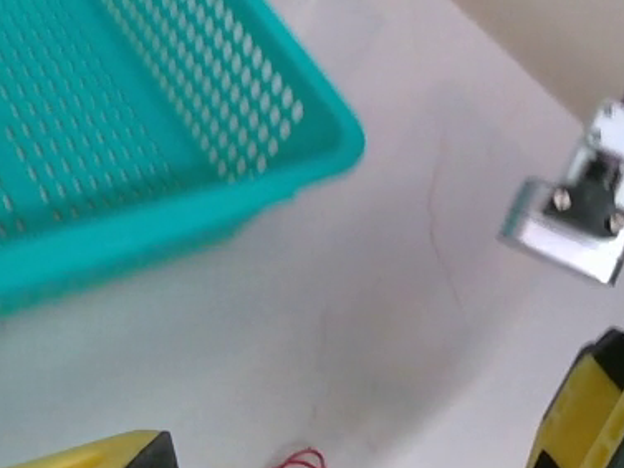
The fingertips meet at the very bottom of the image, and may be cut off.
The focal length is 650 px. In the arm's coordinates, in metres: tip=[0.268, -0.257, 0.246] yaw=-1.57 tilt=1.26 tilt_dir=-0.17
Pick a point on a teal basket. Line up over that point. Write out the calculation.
Teal basket: pixel (93, 101)
Spot straight below the gripper: below the picture
Error right in the picture ≈ -0.108 m
Error up in the picture ≈ 0.290 m
Picture right, in the arm's axes = (cos(yaw), sin(yaw)) = (cos(-1.57), sin(-1.57)) = (0.001, -1.000)
Picture up, in the arm's axes = (-sin(yaw), cos(yaw)) = (1.000, 0.001)
Move = error right · picture right + error up · picture up = -0.108 · (0.001, -1.000) + 0.290 · (1.000, 0.001) = (0.290, 0.108) m
Goal = tip + move = (0.268, -0.257) + (0.290, 0.108) = (0.558, -0.149) m
Length of the move = √(0.290² + 0.108²) = 0.309 m
Already lined up (within 0.02 m)? 0.309 ≥ 0.02, so no
